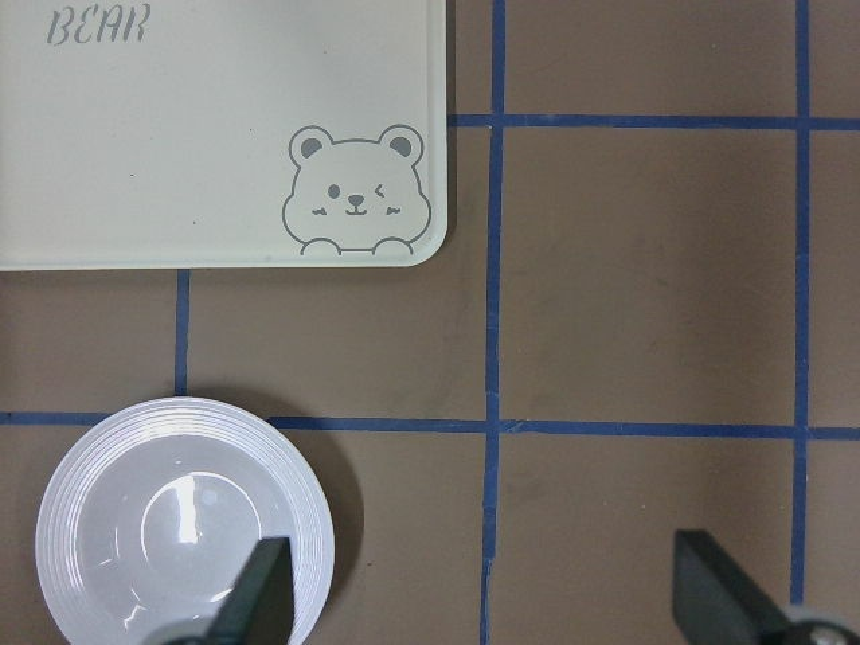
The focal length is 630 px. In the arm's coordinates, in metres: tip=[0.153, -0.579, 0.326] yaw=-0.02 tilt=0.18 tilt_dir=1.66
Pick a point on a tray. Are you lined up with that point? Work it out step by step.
Tray: pixel (202, 133)
Going straight down, the gripper lands at: (459, 426)
Gap right in the image ~ -0.198 m
Gap up in the image ~ 0.233 m
Image right, in the arm's axes = (cos(yaw), sin(yaw)) = (cos(-0.02), sin(-0.02)) = (1.000, -0.020)
Image up, in the arm's axes = (-sin(yaw), cos(yaw)) = (0.020, 1.000)
Move = gap right * image right + gap up * image up = -0.198 * (1.000, -0.020) + 0.233 * (0.020, 1.000) = (-0.193, 0.237) m
New position = tip + move = (0.153, -0.579) + (-0.193, 0.237) = (-0.040, -0.342) m
Distance to move = sqrt((-0.193)**2 + 0.237**2) = 0.306 m
Lined up (within 0.02 m)? 0.306 >= 0.02, so no
